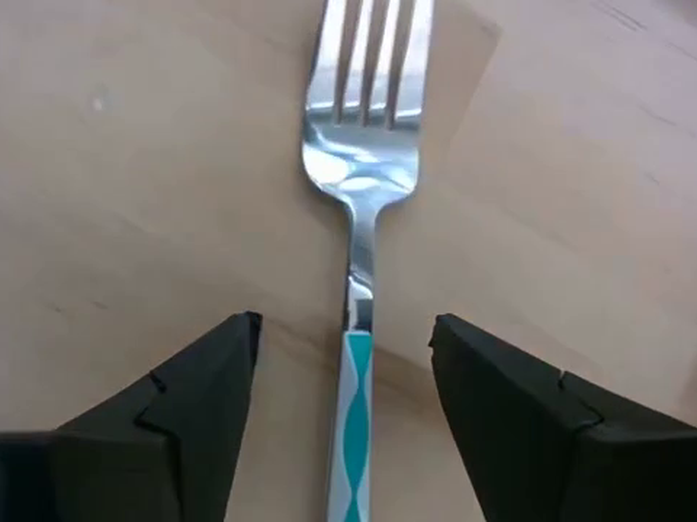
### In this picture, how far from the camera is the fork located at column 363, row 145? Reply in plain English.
Maybe 0.114 meters.

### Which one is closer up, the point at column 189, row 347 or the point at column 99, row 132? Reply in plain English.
It looks like the point at column 189, row 347 is nearer.

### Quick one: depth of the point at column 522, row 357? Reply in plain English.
Estimated at 0.086 meters.

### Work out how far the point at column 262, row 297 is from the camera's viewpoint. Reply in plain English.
Roughly 0.111 meters from the viewpoint.

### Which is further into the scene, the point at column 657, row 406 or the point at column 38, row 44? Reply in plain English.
The point at column 657, row 406 is further.

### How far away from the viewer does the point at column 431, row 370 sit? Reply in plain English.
Depth: 0.121 meters.

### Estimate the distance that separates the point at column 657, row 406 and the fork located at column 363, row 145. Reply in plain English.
Around 0.108 meters.

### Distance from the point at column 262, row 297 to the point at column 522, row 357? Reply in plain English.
Somewhere around 0.057 meters.

